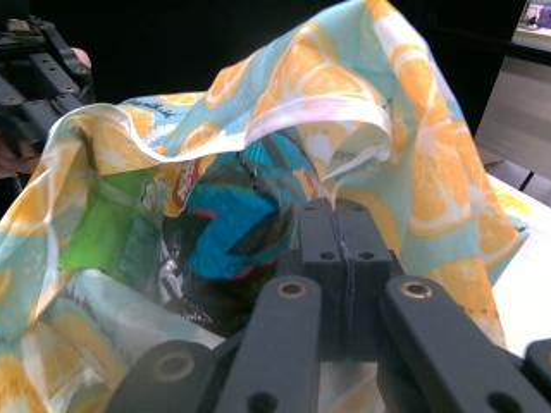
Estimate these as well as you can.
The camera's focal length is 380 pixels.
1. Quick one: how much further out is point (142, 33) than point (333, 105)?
35.4 in, approximately.
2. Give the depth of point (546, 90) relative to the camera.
The camera is 53.7 in from point (546, 90).
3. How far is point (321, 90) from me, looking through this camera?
Looks like 4.5 in.
